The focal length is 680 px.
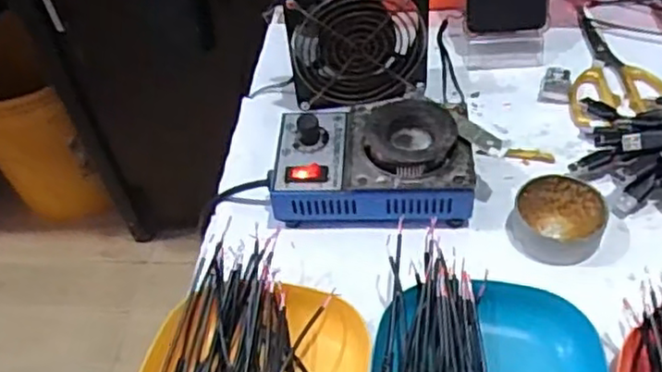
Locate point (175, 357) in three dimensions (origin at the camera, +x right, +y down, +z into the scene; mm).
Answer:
(-100, 110, 435)

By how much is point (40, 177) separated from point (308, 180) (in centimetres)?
87.5

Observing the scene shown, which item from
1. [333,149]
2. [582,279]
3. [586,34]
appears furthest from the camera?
[586,34]

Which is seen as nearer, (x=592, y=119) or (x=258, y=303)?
(x=258, y=303)

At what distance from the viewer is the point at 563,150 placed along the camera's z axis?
562 millimetres

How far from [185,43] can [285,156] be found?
0.358 metres

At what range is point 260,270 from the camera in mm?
456

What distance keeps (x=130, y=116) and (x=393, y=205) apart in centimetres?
58.9

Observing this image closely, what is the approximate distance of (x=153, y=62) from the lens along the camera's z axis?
0.863 meters

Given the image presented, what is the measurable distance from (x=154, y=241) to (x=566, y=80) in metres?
0.810

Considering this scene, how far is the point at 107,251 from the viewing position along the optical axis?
3.929 feet

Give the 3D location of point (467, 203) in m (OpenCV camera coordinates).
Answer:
(0.099, 0.012, 0.491)

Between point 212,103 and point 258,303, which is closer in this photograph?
point 258,303

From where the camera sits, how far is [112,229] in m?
1.233

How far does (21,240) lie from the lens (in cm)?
132.5

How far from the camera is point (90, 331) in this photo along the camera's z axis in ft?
3.554

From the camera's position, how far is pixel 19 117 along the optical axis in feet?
3.727

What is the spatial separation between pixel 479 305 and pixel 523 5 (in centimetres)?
31.3

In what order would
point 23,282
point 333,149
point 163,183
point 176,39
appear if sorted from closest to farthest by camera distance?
1. point 333,149
2. point 176,39
3. point 163,183
4. point 23,282

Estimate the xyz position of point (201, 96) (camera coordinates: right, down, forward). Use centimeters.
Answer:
(-17.0, -11.6, 88.6)

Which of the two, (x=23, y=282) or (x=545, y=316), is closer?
(x=545, y=316)

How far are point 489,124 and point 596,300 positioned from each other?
0.614ft

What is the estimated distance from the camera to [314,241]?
1.711ft
